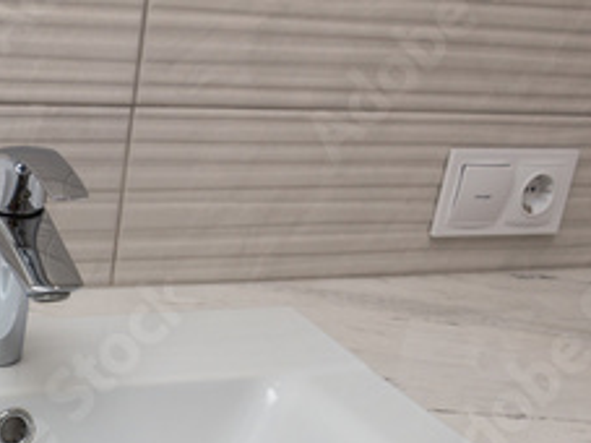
<question>Is the surface at (136, 345) at a shallower depth than the surface at (485, 264)? Return a boolean.</question>
<answer>True</answer>
<question>depth from camera for the ribbed wall tile @ (350, 194)
(in meters) Leave out the unit.</question>
<answer>1.75</answer>
<question>Is the white electrical outlet @ (503, 191) further away from the camera than the surface at (24, 225)? Return a boolean.</question>
<answer>True</answer>
<question>distance from the surface at (1, 16) to the ribbed wall tile @ (350, 194)? (in meters) Leave out the unit.</question>
<answer>0.42</answer>
